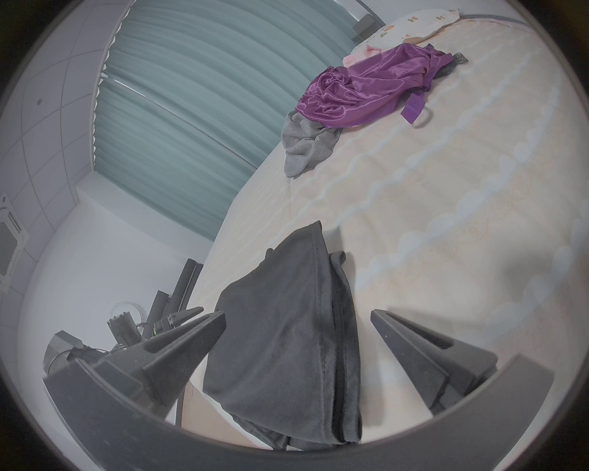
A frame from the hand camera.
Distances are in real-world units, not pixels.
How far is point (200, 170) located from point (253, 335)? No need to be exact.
They're about 201 cm apart.
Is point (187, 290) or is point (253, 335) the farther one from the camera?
Point (187, 290) is the more distant one.
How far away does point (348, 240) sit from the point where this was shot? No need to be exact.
Maybe 16 cm.
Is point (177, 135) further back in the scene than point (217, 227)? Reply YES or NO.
NO.
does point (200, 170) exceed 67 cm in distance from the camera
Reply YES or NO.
YES.
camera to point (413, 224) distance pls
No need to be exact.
It's about 11 cm away.
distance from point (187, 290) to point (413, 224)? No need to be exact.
Around 262 cm.
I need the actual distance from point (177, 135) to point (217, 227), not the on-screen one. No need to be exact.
About 141 cm, straight-line.
